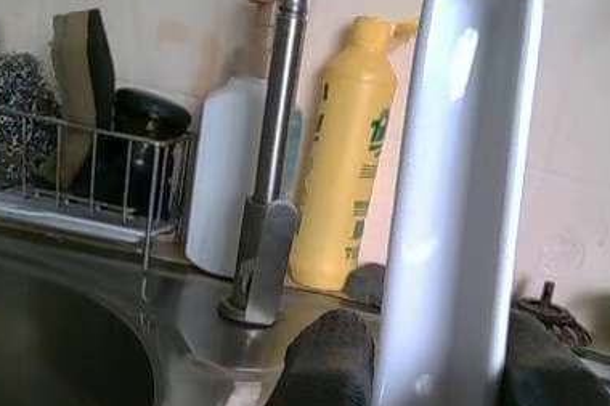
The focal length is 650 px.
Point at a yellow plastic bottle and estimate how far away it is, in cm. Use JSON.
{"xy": [358, 79], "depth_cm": 43.1}
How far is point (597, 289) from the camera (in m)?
0.512
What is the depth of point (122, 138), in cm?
41.4
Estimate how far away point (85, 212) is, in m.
0.430
